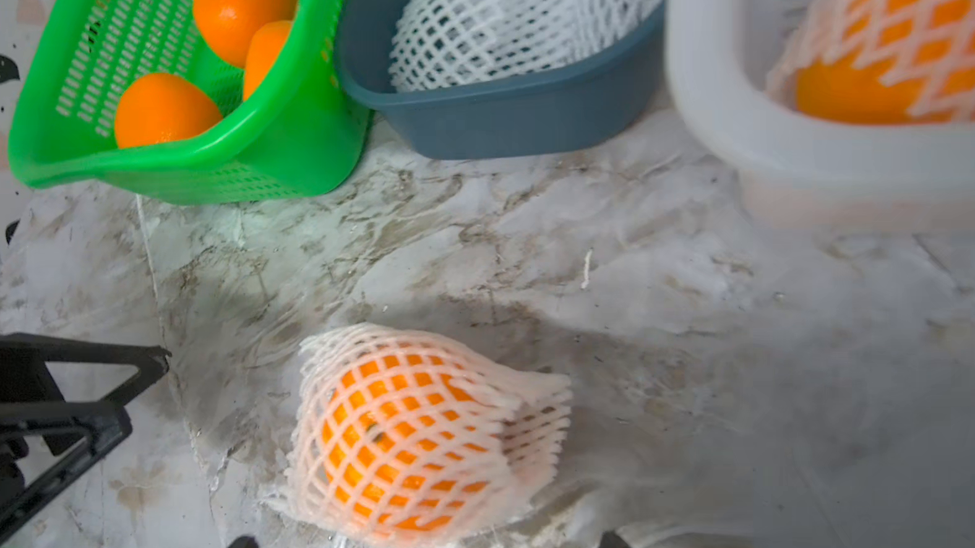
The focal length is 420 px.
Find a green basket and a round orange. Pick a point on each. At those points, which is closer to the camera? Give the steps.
Green basket: at (285, 141), depth ~ 22.0 cm
Round orange: at (166, 110), depth ~ 28.5 cm
Compare the depths: 22.0 < 28.5
Closer: green basket
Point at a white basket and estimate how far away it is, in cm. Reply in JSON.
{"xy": [735, 38], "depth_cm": 9.6}
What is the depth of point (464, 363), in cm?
16.2
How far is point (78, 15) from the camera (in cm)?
30.8
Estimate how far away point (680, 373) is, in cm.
17.4
